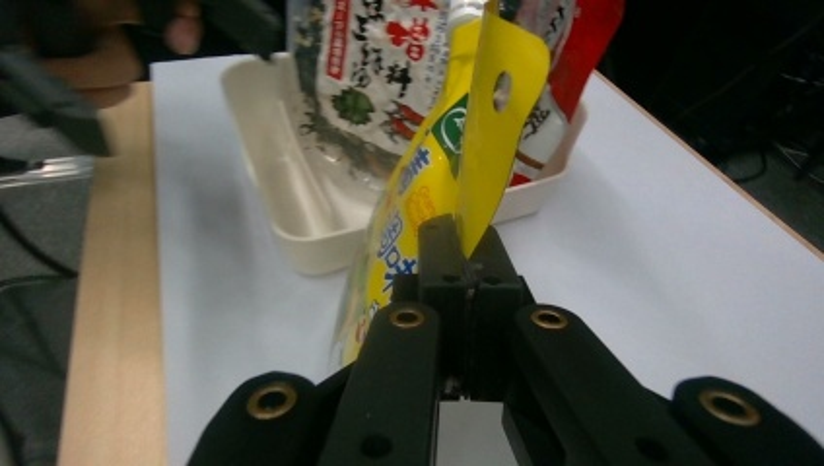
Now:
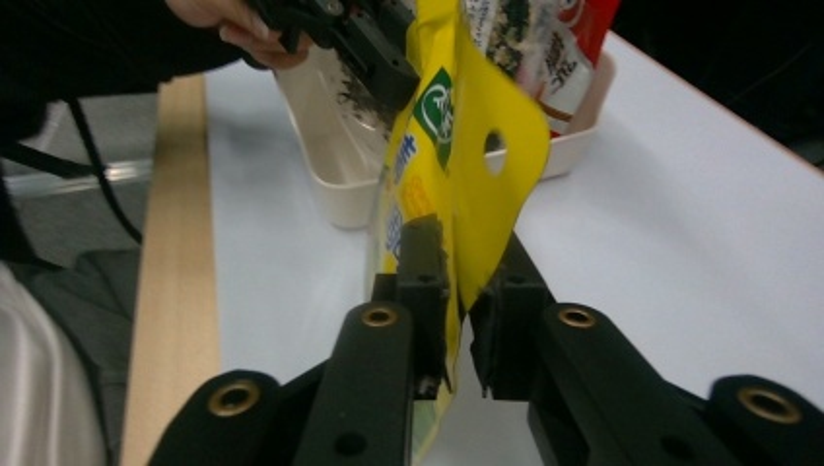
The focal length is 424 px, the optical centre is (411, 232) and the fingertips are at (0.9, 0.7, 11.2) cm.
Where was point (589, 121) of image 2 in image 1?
[559, 167]
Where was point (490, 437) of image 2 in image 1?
out of view
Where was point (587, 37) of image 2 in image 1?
[563, 89]
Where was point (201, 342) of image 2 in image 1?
[145, 407]
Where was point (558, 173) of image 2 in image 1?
[529, 212]
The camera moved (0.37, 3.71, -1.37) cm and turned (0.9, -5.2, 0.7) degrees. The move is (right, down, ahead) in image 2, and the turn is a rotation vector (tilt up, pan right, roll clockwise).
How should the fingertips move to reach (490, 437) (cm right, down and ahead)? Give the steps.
In image 1: out of view, so can't triangulate
Estimated depth: about 21.6 cm
Right of the camera: about 4.1 cm
Down from the camera: about 10.6 cm
From the fingertips = (right, down, depth) - fingertips = (4.1, 10.6, 21.6) - (0.9, 0.7, 11.2) = (3.2, 9.9, 10.4) cm
Between the fingers? no
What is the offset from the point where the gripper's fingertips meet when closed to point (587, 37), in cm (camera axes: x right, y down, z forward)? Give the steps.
In image 1: (563, 89)
Lens distortion: small
Without the rotation = (563, 89) rotated by (-0.9, 5.2, -0.7) degrees = (605, 89)
Shift in y = 89 - 37 = 52 px
Pixels from centre = 89 - 232 = -143 px
Depth = (focal length * move down - pixels from centre * move ahead) / shift = (424 * 3.71 - (-143) * (-1.37)) / 52 = (1573.04 - 195.91) / 52 = 1377.13 / 52 = 26.5 cm
Right of the camera: about 11.2 cm
Down from the camera: about -12.3 cm
From the fingertips = (right, down, depth) - fingertips = (11.2, -12.3, 26.5) - (0.9, 0.7, 11.2) = (10.3, -13.0, 15.3) cm
Between the fingers? no
